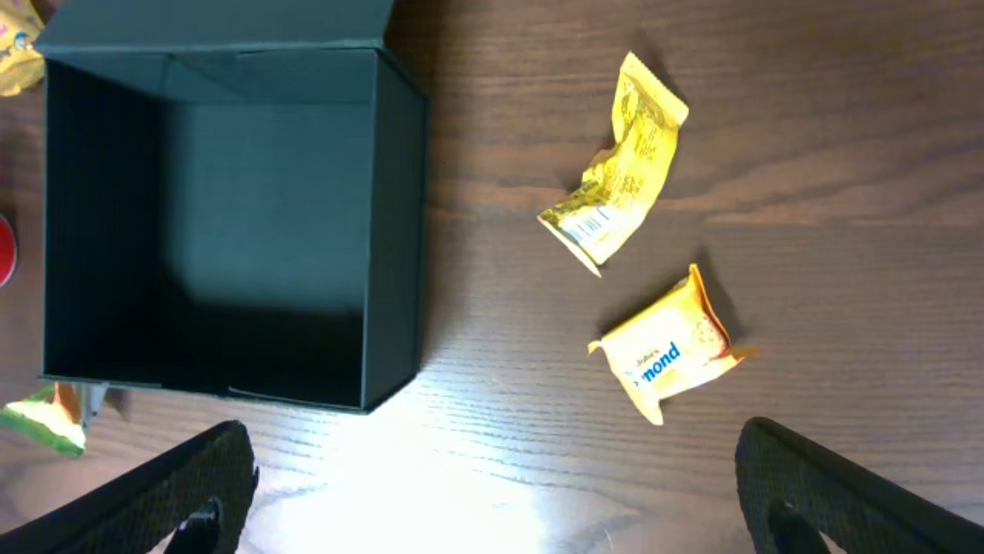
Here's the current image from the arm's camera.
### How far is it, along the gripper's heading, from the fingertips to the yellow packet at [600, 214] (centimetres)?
18.2 centimetres or so.

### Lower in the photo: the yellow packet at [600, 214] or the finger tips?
In the photo, the finger tips appear lower than the yellow packet at [600, 214].

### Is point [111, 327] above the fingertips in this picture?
Yes.

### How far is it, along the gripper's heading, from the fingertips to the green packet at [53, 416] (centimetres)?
18.2 centimetres or so.

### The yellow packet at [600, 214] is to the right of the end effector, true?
Yes

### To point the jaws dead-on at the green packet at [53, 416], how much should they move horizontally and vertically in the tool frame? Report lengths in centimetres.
It's 28.6 centimetres to the left and 14.8 centimetres down.

